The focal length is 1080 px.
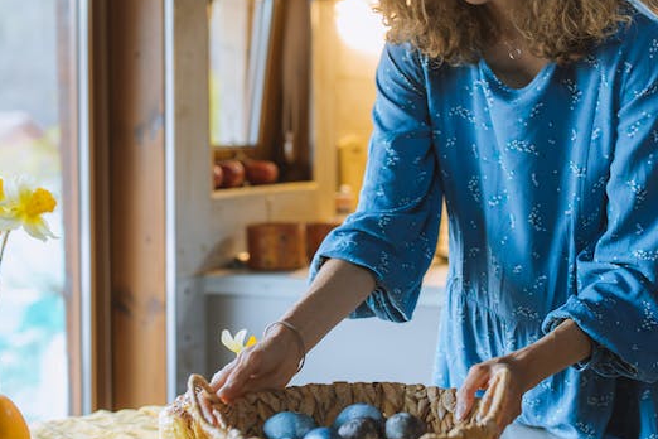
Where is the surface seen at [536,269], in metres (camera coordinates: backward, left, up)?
(-1.44, -0.28, -0.07)

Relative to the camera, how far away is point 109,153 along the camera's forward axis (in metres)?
2.78

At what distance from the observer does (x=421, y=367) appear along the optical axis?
2.72 metres

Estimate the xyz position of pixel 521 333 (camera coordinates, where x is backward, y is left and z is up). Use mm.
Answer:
(-1464, -261, -154)

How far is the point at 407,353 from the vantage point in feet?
8.98

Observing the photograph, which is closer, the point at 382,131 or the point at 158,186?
the point at 382,131

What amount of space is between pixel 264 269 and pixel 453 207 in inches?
56.9

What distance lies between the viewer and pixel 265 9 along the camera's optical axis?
11.0 feet

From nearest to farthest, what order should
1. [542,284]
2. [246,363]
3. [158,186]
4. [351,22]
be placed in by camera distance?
[246,363] → [542,284] → [158,186] → [351,22]

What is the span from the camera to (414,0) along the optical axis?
1.50m

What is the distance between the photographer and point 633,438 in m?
1.43

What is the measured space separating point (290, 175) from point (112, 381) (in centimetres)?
98

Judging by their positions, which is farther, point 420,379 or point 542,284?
point 420,379

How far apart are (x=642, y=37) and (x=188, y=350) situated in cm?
177

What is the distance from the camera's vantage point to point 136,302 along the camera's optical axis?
2799 millimetres

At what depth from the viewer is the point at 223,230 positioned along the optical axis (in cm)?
300

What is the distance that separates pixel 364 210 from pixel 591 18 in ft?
1.34

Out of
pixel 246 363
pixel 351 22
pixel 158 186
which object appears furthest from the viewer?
pixel 351 22

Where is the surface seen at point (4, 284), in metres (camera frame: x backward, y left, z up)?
(-2.73, 0.82, -0.16)

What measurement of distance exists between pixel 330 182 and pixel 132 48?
3.79 ft

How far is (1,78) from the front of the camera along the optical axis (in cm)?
289

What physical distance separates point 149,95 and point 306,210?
945mm

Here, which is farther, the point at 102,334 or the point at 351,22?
the point at 351,22
